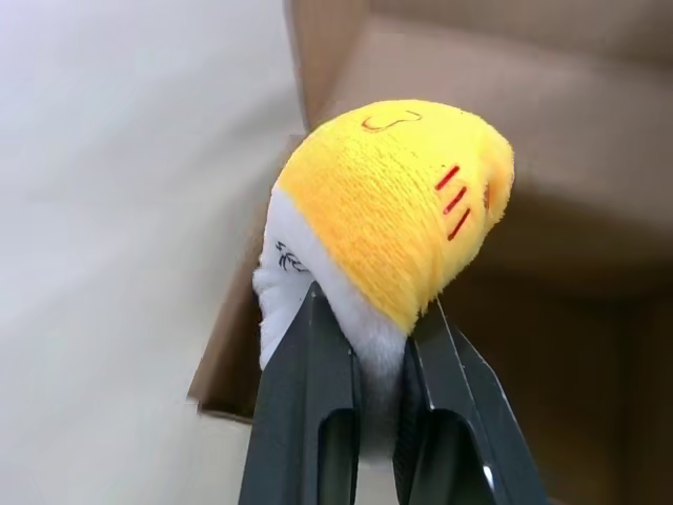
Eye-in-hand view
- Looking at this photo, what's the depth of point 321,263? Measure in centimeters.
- It's about 6.9 cm away.
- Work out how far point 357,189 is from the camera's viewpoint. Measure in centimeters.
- About 6.8 cm.
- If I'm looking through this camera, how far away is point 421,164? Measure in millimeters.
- Close to 68 mm.
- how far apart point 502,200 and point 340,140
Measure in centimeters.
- Best guess: 3.3 cm.
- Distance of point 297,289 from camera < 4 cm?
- no
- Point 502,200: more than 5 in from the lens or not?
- no
